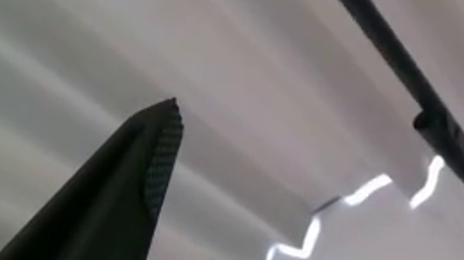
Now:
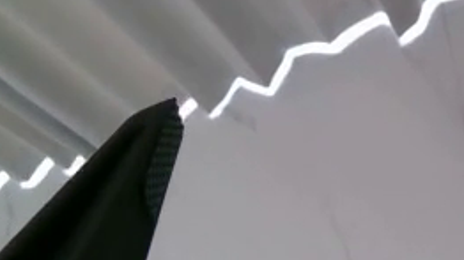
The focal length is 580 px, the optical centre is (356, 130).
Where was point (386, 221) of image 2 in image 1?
out of view
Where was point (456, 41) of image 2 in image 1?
out of view
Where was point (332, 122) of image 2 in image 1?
out of view
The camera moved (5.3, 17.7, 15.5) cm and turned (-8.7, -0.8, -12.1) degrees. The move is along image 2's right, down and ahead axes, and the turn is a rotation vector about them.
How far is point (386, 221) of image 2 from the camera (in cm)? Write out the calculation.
Same point in image 1: out of view, so can't triangulate
Estimated depth ≈ 107.8 cm
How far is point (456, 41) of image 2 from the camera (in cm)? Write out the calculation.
Same point in image 1: out of view, so can't triangulate
Estimated depth ≈ 127.7 cm
